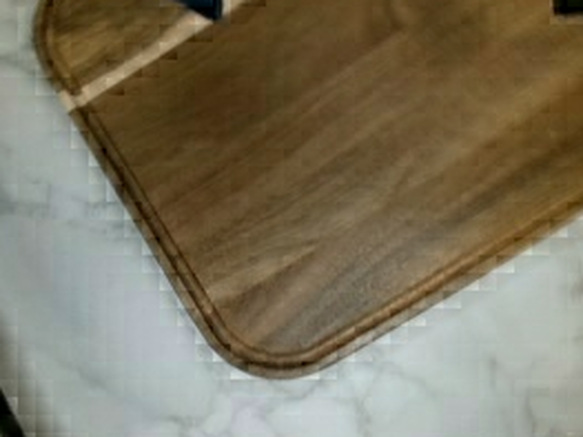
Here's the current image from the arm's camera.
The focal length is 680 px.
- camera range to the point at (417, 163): 42.6 cm.
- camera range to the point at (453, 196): 42.3 cm.
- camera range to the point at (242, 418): 42.8 cm.
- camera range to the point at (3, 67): 45.4 cm.
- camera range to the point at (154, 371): 43.2 cm.
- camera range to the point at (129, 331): 43.5 cm.
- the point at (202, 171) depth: 42.9 cm.
